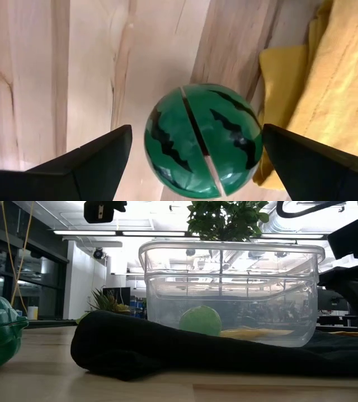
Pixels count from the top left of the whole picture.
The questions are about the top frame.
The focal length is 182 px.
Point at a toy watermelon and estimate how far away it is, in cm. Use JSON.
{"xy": [204, 139], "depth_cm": 7.5}
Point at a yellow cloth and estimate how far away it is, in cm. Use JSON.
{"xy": [313, 83], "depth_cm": 10.3}
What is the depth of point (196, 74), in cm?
11.8
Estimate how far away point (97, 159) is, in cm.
7.1
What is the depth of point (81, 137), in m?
0.139
